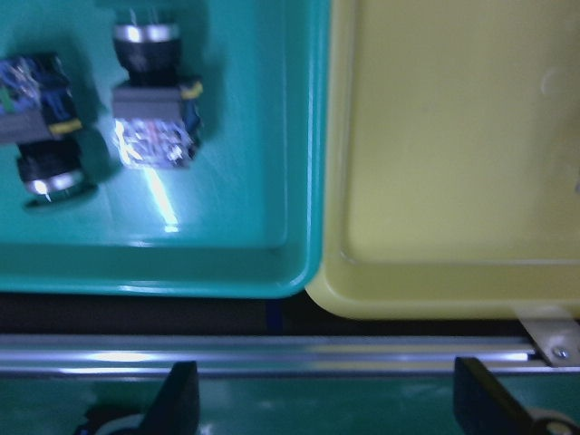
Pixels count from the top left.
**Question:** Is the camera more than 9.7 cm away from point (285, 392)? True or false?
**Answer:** True

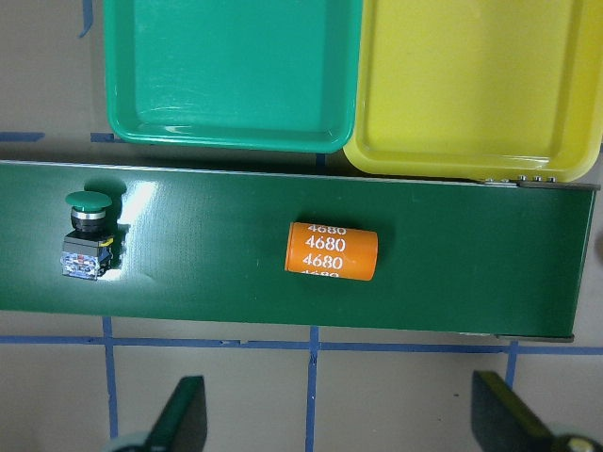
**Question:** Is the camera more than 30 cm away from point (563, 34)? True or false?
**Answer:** True

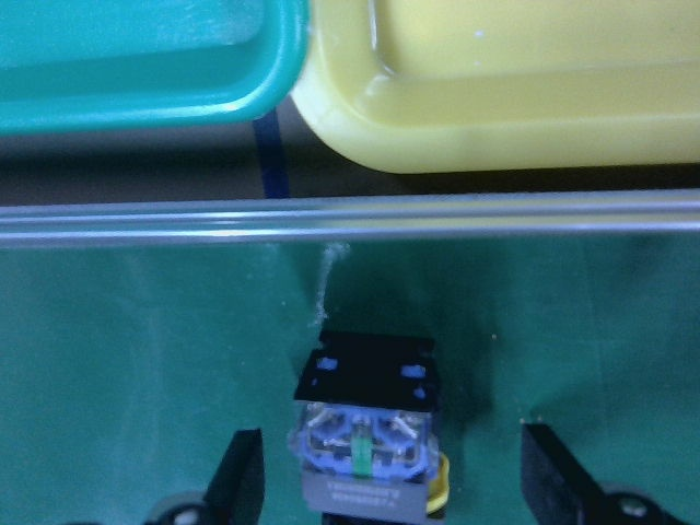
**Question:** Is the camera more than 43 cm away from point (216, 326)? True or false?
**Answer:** False

